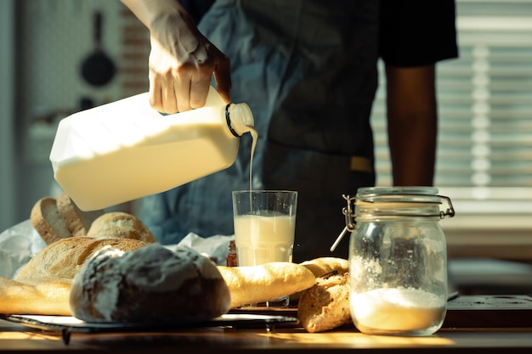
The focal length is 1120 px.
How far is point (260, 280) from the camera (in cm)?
137.0
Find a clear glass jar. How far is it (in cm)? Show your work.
Position in the image: (397, 260)
Edge pixels: (395, 187), (399, 334)
Size in the image = √((399 − 395)² + (334 − 187)²) = 147 px
Physical size ≈ 17.4 cm
Depth = focal length × physical size ÷ size in the image = 1120 × 17.4 ÷ 147 = 132.6 cm
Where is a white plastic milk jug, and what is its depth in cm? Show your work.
Position in the image: (144, 148)
Edge pixels: (52, 165), (252, 125)
Size in the image = √((252 − 52)² + (165 − 125)²) = 204 px
Physical size ≈ 29.6 cm
Depth = focal length × physical size ÷ size in the image = 1120 × 29.6 ÷ 204 = 162.5 cm
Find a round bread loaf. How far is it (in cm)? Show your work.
Position in the image: (148, 286)
Edge pixels: (71, 289), (226, 284)
Size in the image = √((226 − 71)² + (289 − 284)²) = 155 px
Physical size ≈ 16.9 cm
Depth = focal length × physical size ÷ size in the image = 1120 × 16.9 ÷ 155 = 122.1 cm
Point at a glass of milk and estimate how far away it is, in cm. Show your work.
Position in the image: (264, 228)
Edge pixels: (263, 190), (268, 306)
Size in the image = √((268 − 263)² + (306 − 190)²) = 116 px
Physical size ≈ 15.9 cm
Depth = focal length × physical size ÷ size in the image = 1120 × 15.9 ÷ 116 = 153.5 cm
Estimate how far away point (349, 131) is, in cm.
229.1
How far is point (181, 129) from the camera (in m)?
1.590
